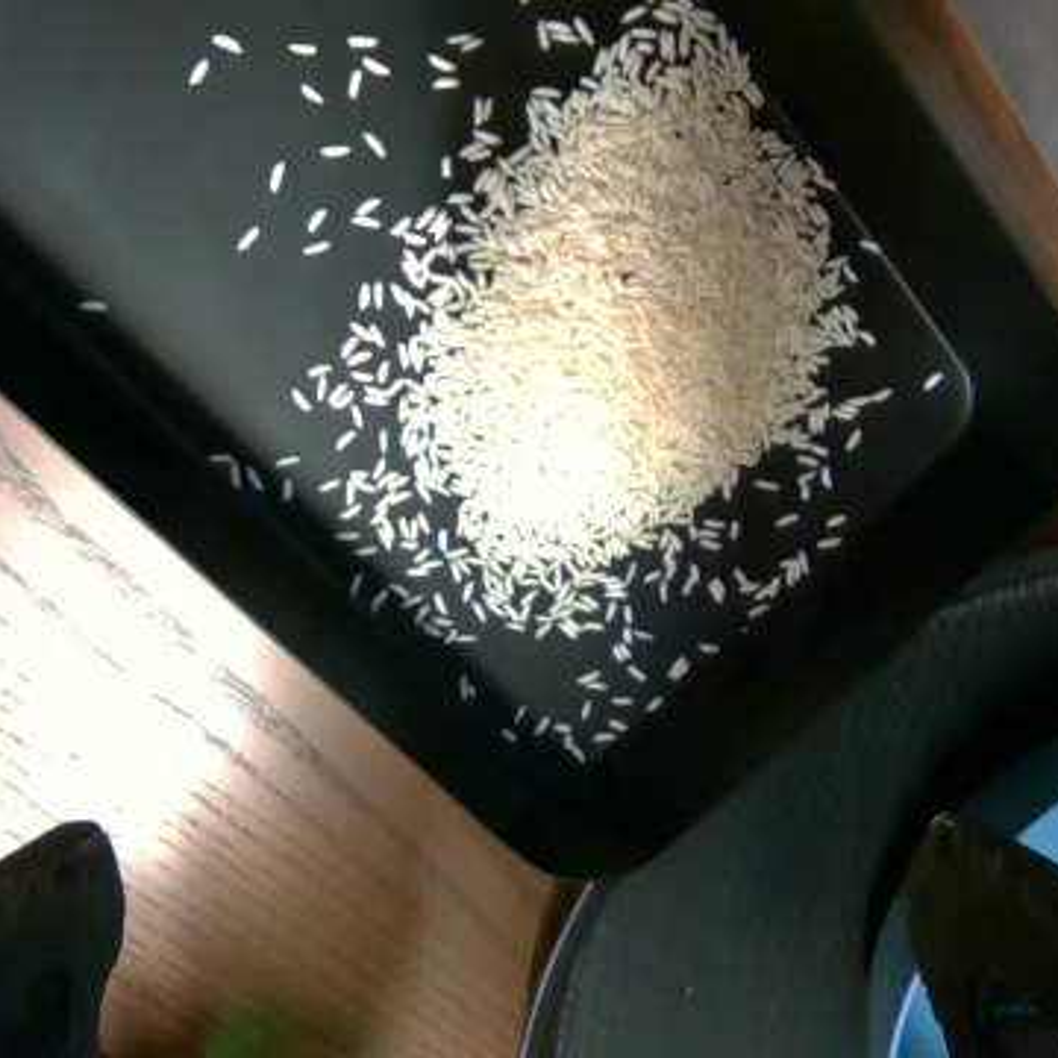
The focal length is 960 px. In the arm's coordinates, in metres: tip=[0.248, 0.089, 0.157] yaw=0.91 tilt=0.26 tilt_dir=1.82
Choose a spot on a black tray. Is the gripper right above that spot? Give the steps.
Black tray: at (4, 157)
Spot straight below the gripper: (420, 499)
Gap right in the picture ≈ -0.095 m
Gap up in the picture ≈ 0.085 m
Picture right, in the arm's axes = (cos(yaw), sin(yaw)) = (cos(0.91), sin(0.91)) = (0.614, 0.790)
Picture up, in the arm's axes = (-sin(yaw), cos(yaw)) = (-0.790, 0.614)
Move = gap right * picture right + gap up * picture up = -0.095 * (0.614, 0.790) + 0.085 * (-0.790, 0.614) = (-0.125, -0.023) m
Goal = tip + move = (0.248, 0.089) + (-0.125, -0.023) = (0.123, 0.066) m
Length of the move = sqrt((-0.125)^2 + (-0.023)^2) = 0.127 m
Lined up (within 0.02 m)? 0.127 >= 0.02, so no
